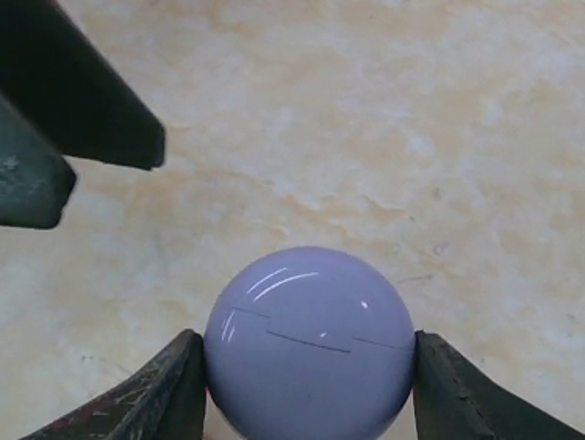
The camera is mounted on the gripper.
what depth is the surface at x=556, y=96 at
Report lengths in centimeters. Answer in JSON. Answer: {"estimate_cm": 40.2}
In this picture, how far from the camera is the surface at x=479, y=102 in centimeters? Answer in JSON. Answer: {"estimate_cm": 40.3}
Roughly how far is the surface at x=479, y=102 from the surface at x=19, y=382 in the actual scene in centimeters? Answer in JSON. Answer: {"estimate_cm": 31.9}
